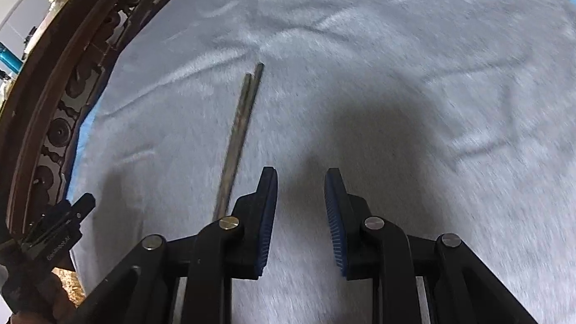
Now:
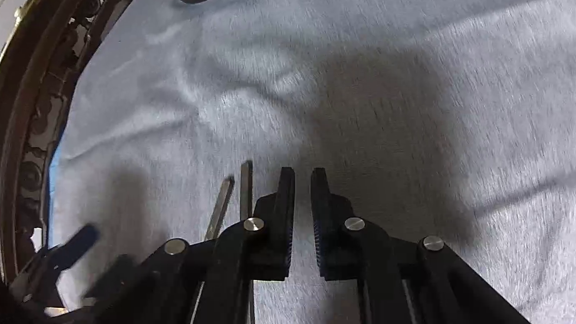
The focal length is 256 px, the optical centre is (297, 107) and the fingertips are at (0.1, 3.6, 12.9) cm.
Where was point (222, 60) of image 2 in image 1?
[277, 17]
